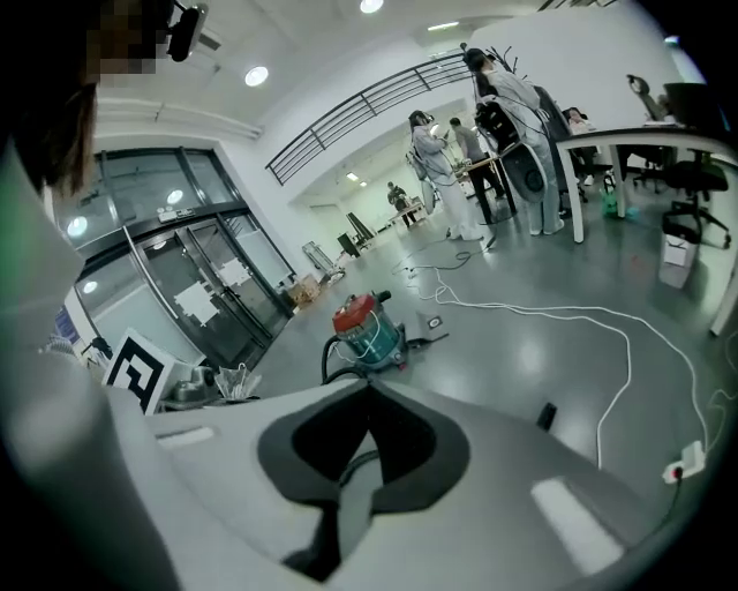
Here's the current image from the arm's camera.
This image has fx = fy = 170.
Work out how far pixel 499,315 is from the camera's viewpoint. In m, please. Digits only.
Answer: 0.85
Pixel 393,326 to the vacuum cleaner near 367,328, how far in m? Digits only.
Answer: 0.23
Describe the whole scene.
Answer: This is a fisheye view of a large white-walled room with a shiny grey-green floor, seen from above a dark gripper. A canister machine with a red top stands on the floor near white cables, with dark-framed glass doors to the left. People stand and sit around tables towards the back and right, below a black railing.
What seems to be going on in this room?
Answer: Several people seem to be working around tables in a workshop or office space.
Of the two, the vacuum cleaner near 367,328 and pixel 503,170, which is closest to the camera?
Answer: vacuum cleaner near 367,328
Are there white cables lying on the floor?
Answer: Yes, white cables run across the floor.
